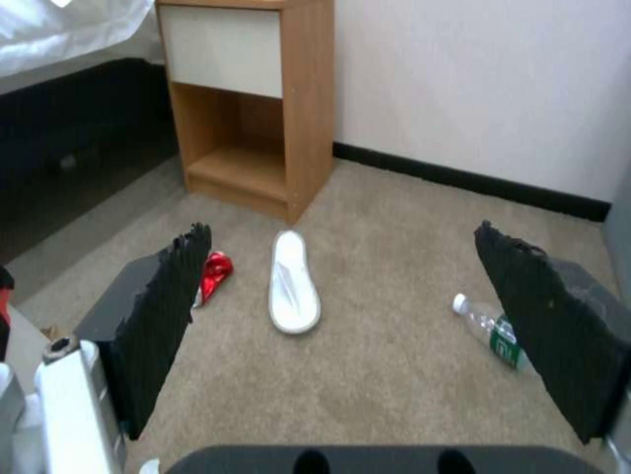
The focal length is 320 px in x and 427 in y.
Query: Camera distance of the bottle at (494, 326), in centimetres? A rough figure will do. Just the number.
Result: 60
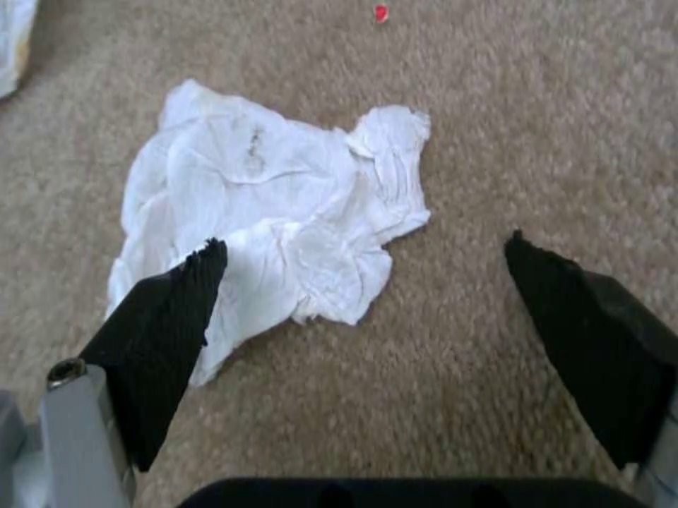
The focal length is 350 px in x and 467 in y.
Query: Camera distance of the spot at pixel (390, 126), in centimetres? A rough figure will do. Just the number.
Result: 13
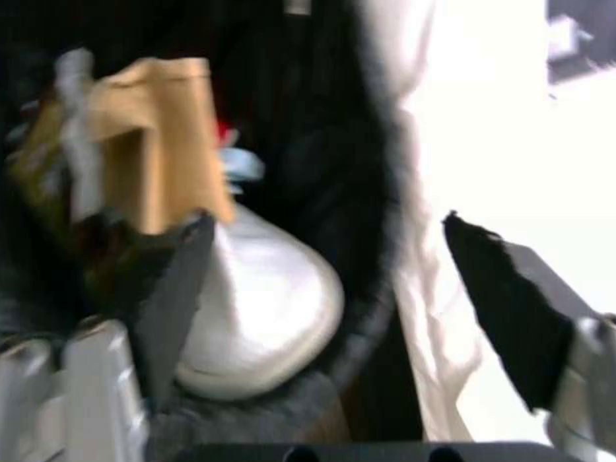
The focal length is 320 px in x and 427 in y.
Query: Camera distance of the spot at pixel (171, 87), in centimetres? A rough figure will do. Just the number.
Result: 17
